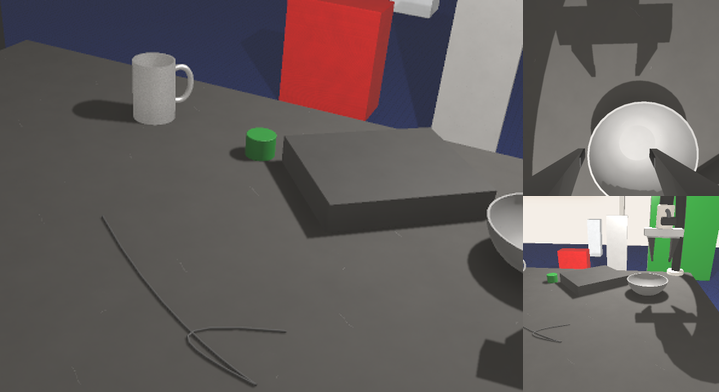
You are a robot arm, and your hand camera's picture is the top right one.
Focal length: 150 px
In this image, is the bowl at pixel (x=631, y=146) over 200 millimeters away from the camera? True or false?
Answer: true
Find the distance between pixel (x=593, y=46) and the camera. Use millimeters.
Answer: 278 millimeters
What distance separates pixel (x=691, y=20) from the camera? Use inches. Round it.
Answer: 11 inches
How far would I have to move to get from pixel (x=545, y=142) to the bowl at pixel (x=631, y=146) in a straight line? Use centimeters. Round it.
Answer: 17 centimeters
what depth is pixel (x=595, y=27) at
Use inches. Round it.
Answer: 11 inches
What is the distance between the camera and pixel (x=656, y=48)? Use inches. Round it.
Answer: 11 inches
